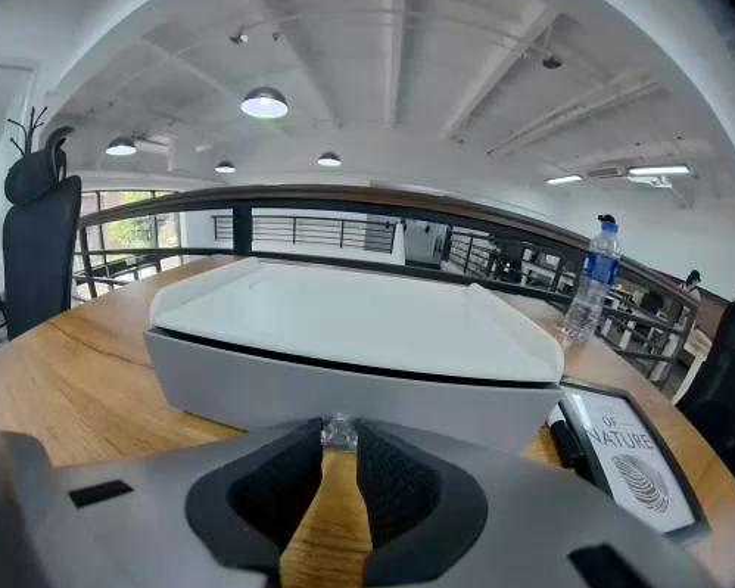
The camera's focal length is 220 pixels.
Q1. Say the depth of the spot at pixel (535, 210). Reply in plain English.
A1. The distance between the lens and the spot at pixel (535, 210) is 558 centimeters.

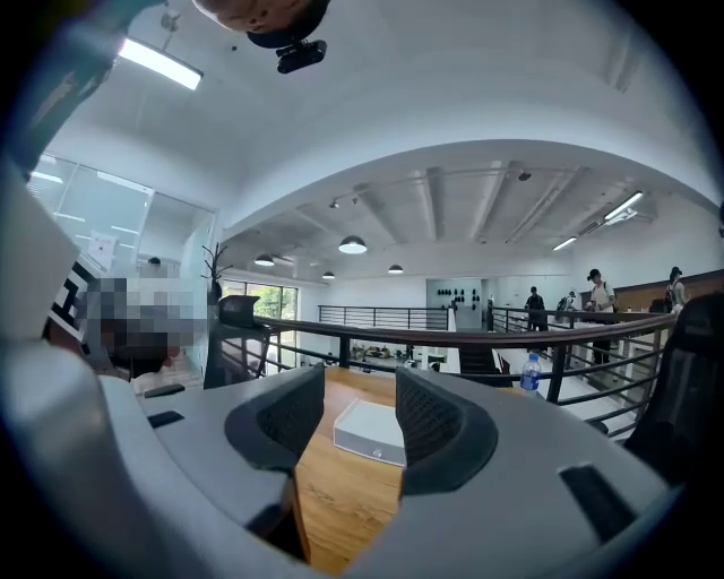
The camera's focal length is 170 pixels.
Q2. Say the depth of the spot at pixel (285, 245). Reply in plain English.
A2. The distance between the lens and the spot at pixel (285, 245) is 595 centimeters.

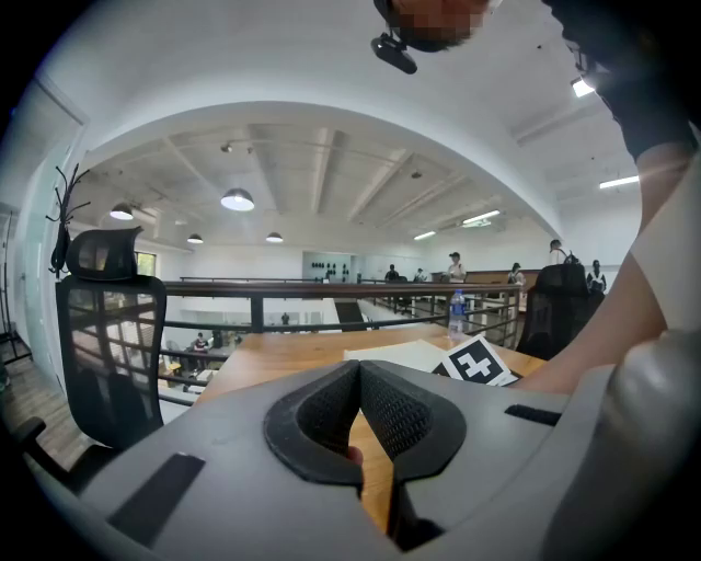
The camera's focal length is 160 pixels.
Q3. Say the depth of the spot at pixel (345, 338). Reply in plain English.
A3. The distance between the lens and the spot at pixel (345, 338) is 70 centimeters.

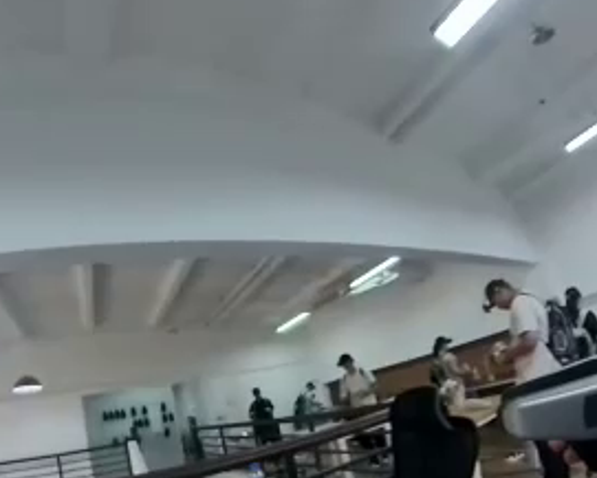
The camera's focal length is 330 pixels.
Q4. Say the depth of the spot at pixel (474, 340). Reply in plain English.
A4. The distance between the lens and the spot at pixel (474, 340) is 537 centimeters.

